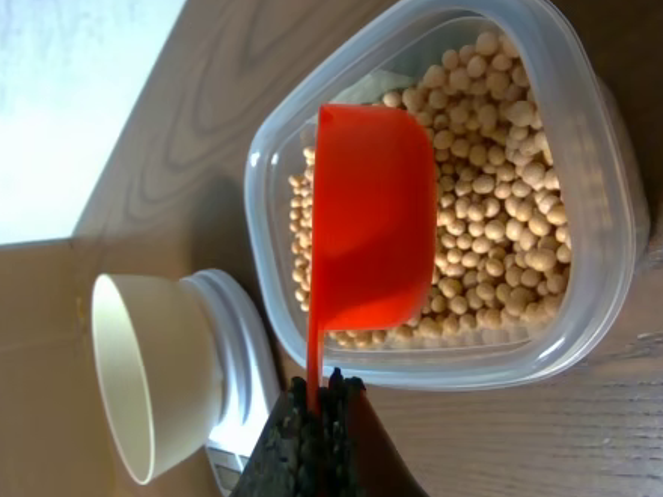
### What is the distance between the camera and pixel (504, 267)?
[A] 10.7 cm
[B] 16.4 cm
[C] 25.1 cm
B

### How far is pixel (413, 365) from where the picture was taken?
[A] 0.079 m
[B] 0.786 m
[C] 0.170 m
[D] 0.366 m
C

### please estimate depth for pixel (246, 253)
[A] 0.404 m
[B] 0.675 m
A

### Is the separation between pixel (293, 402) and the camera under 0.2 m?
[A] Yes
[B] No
A

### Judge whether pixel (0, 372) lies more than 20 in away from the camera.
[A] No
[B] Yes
B

